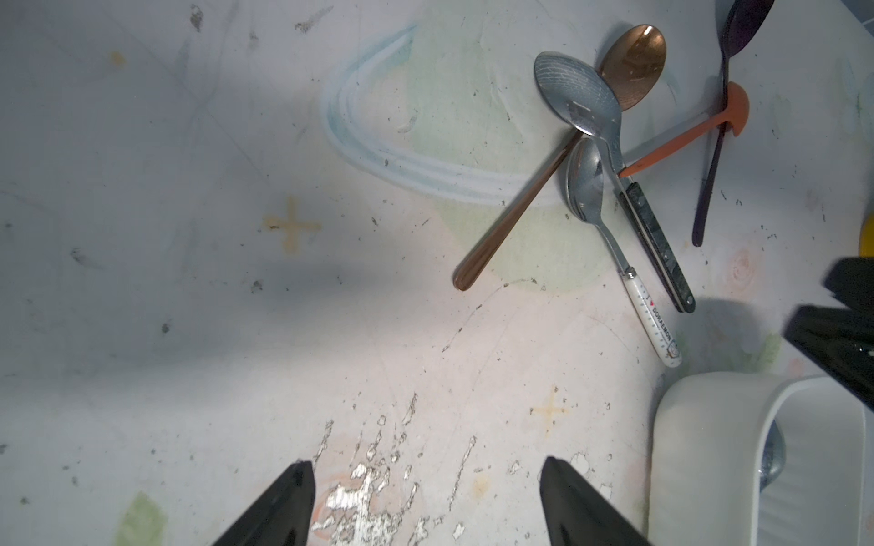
Q1. Tell me whether the box located at x=700, y=449 needs to go down or up in the image to reach the white-handled spoon located at x=650, y=316.
A1. up

Q2. Which lateral direction should the end effector move to get clear of the white-handled spoon located at x=650, y=316?
A2. left

Q3. If the gripper were moved to the right, would it end up farther from the box located at x=700, y=449?
A3. No

